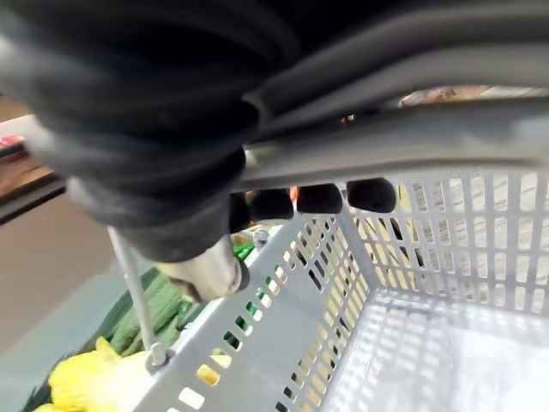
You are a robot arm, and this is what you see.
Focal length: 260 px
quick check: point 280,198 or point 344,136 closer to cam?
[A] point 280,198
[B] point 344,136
[B] point 344,136
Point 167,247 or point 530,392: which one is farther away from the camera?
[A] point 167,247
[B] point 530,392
[B] point 530,392
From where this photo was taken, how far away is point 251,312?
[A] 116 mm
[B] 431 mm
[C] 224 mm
[C] 224 mm
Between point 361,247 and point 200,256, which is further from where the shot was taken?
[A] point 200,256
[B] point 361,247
[B] point 361,247
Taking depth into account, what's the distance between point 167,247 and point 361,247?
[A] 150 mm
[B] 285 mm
[B] 285 mm
